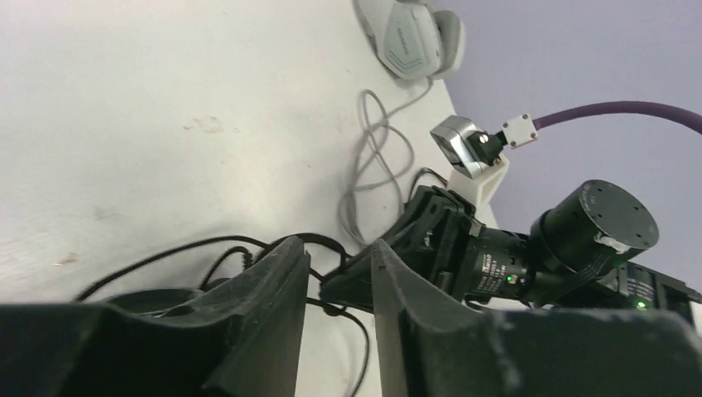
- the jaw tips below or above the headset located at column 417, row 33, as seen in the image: Below.
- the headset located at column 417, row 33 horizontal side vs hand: Right.
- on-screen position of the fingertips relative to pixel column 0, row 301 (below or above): Above.
